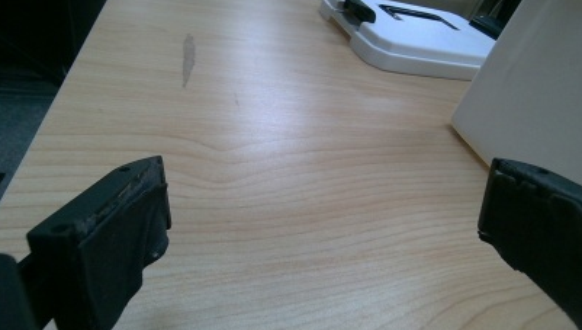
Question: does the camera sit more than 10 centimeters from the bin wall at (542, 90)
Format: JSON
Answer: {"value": true}

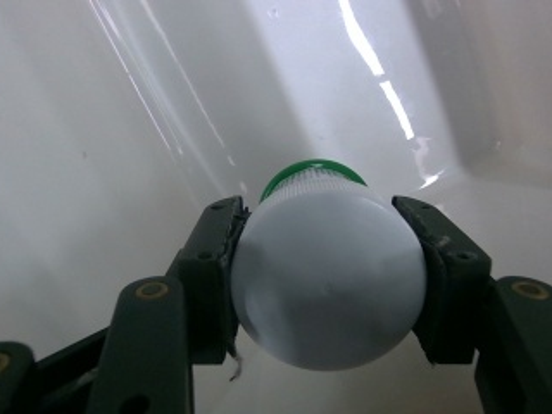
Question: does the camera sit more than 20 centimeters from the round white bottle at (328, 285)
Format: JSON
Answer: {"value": false}

